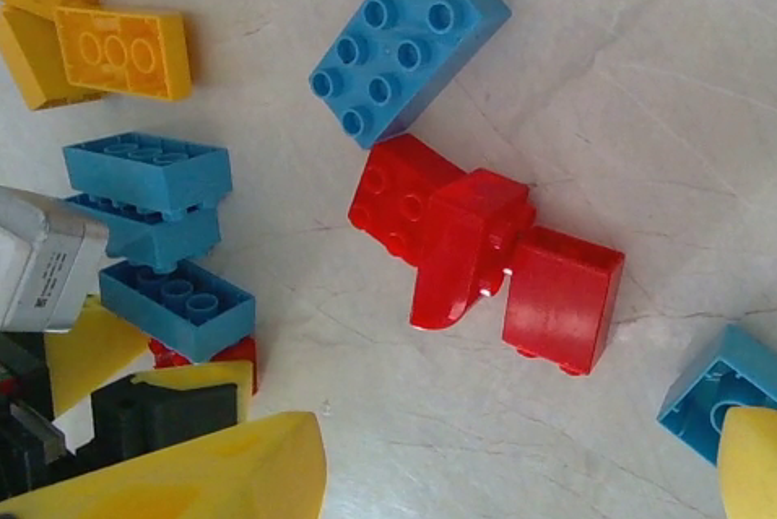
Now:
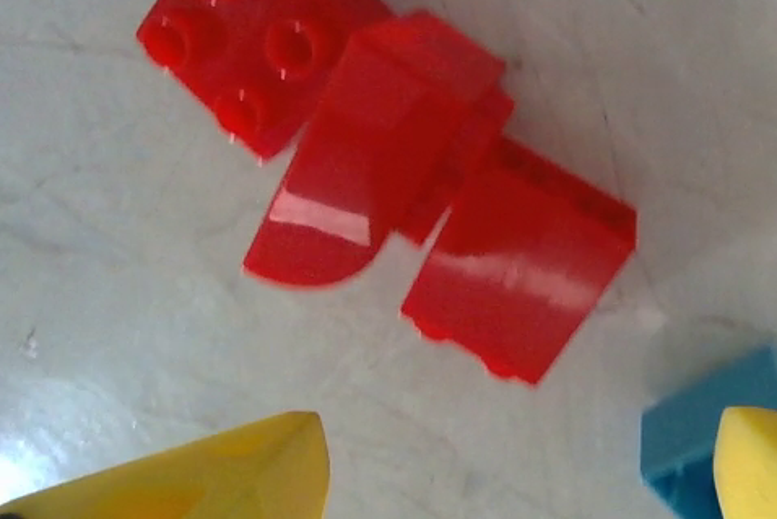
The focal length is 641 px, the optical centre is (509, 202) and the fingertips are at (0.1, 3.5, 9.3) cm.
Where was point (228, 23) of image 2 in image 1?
[383, 202]
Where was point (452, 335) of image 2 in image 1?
[540, 354]
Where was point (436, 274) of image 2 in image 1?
[515, 314]
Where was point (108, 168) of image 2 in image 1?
[349, 290]
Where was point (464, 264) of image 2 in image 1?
[527, 305]
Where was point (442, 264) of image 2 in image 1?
[516, 307]
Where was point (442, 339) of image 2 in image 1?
[535, 357]
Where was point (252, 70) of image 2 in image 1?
[398, 221]
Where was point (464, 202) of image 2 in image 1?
[518, 269]
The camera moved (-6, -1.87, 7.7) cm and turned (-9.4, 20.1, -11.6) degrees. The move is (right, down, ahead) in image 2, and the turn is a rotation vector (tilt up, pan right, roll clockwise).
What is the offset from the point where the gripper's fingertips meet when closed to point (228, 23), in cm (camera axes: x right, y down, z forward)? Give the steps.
Match in image 1: (383, 202)
Lens distortion: small
With the camera's turn undone = (383, 202) rotated by (9.4, -20.1, 11.6) degrees = (132, 32)
Shift in x = 132 - 228 = -96 px
Pixels from centre = 132 - 509 = -377 px
Depth = (focal length * move right - pixels from centre * move ahead) / shift = (641 * (-6) - (-377) * 7.7) / (-96) = (-3846 - (-2902.9)) / (-96) = -943.1 / (-96) = 9.8 cm
Right of the camera = (x - centre x) * depth / focal length = (228 - 509) * 9.8 / 641 = -4.3 cm
Down from the camera = (y - centre y) * depth / focal length = (23 - 202) * 9.8 / 641 = -2.7 cm
Offset = (right, down, depth) - fingertips = (-4.3, -2.7, 9.8) - (0.1, 3.5, 9.3) = (-4.4, -6.2, 0.5) cm
Between the fingers? no
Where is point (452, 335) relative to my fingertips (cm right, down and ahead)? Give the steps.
Match in image 1: (540, 354)
Lens distortion: small
With the camera's turn undone = (540, 354) rotated by (9.4, -20.1, 11.6) degrees = (290, 231)
Shift in x = 290 - 452 = -162 px
Pixels from centre = 290 - 509 = -219 px
Depth = (focal length * move right - pixels from centre * move ahead) / shift = (641 * (-6) - (-219) * 7.7) / (-162) = (-3846 - (-1686.3)) / (-162) = -2159.7 / (-162) = 13.3 cm
Right of the camera = (x - centre x) * depth / focal length = (452 - 509) * 13.3 / 641 = -1.2 cm
Down from the camera = (y - centre y) * depth / focal length = (335 - 202) * 13.3 / 641 = 2.8 cm
Offset = (right, down, depth) - fingertips = (-1.2, 2.8, 13.3) - (0.1, 3.5, 9.3) = (-1.3, -0.7, 4.0) cm
Between the fingers? no
